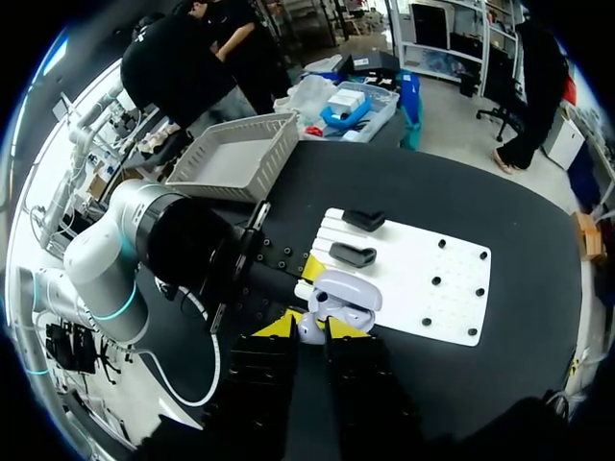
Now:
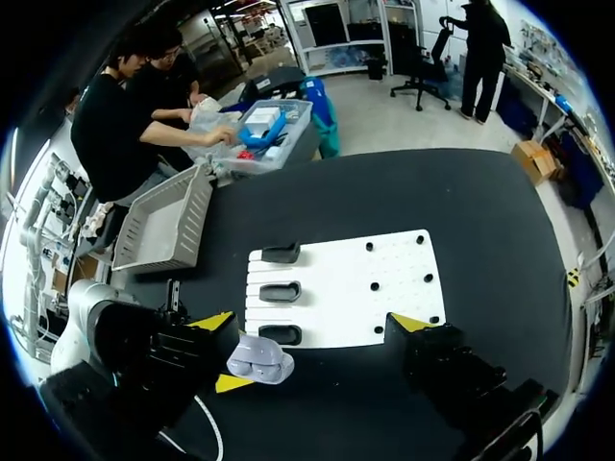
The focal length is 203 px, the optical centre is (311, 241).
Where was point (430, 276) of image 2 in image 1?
[482, 291]
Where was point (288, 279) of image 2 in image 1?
[362, 245]
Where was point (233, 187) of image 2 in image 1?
[319, 145]
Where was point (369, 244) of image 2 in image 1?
[442, 241]
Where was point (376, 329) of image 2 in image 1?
[424, 321]
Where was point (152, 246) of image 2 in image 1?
[219, 173]
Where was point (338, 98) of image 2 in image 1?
[427, 101]
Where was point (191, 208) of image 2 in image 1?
[277, 149]
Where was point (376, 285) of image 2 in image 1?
[437, 280]
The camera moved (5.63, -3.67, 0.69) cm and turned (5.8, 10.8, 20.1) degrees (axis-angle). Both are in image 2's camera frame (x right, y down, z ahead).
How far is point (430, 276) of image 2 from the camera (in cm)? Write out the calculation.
Same point in image 1: (482, 291)
Lens distortion: too large to triangulate
Depth ≈ 24.7 cm
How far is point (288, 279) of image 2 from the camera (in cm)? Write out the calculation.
Same point in image 1: (362, 245)
Lens distortion: small
Without the rotation = (362, 245) rotated by (-5.8, -10.8, -20.1) degrees = (325, 254)
Disparity in x = 325 - 288 = 37 px
Pixels from centre = 325 - 311 = 14 px
Depth = (focal length * move right - pixels from centre * move ahead) / disparity = (203 * 5.63 - 14 * 0.69) / 37 = (1142.89 - 9.66) / 37 = 1133.23 / 37 = 30.6 cm
